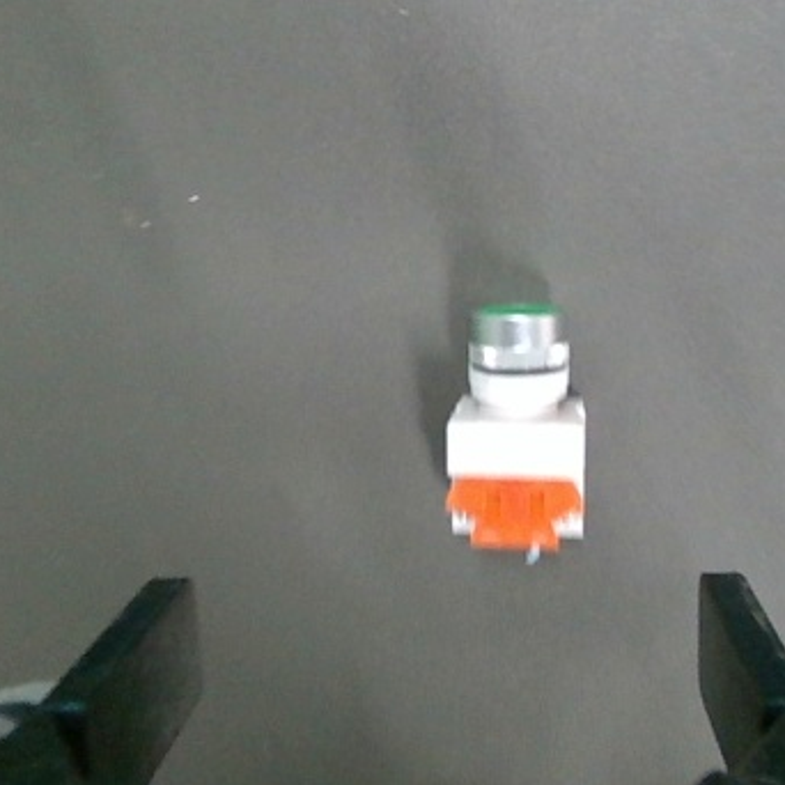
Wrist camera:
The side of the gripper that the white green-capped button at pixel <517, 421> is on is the right.
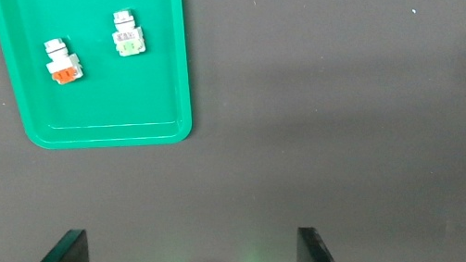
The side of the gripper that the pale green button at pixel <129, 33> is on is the left.
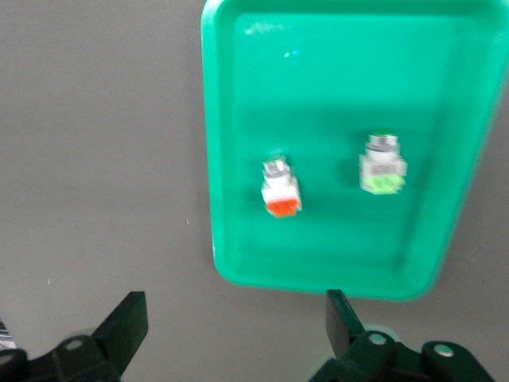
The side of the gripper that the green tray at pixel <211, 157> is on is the left.
